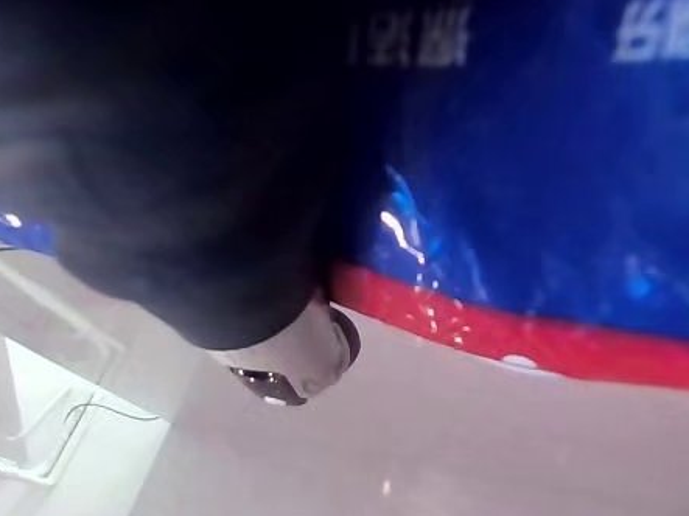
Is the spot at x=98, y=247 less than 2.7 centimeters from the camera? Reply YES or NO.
NO
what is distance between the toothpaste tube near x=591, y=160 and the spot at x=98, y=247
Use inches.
about 2.5 inches
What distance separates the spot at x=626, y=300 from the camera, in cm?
about 6.3 centimeters
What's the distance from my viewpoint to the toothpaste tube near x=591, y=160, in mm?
about 59 millimeters
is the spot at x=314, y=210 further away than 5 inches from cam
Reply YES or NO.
NO
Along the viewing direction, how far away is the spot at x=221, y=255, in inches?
about 2.7 inches
